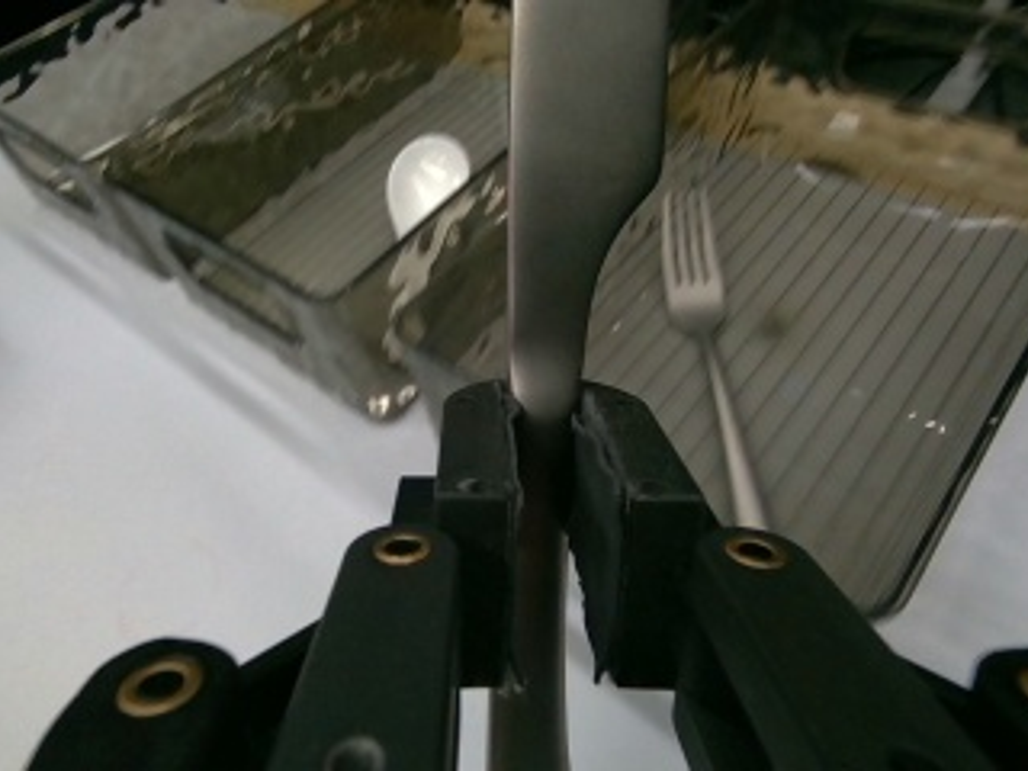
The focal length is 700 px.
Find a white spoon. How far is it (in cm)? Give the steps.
Location: (425, 178)
Endpoints: (390, 204), (460, 142)
Size in pixels = √((460 − 390)² + (204 − 142)²) = 94 px
Physical size ≈ 4.9 cm
Distance from the camera = focal length × physical size ÷ size in pixels = 700 × 4.9 ÷ 94 = 36.5 cm
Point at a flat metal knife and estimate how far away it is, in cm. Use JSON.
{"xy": [583, 178], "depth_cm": 9.0}
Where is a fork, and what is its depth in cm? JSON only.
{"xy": [711, 322], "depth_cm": 29.4}
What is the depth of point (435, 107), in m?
0.42
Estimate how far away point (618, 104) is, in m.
0.09
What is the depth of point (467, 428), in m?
0.09
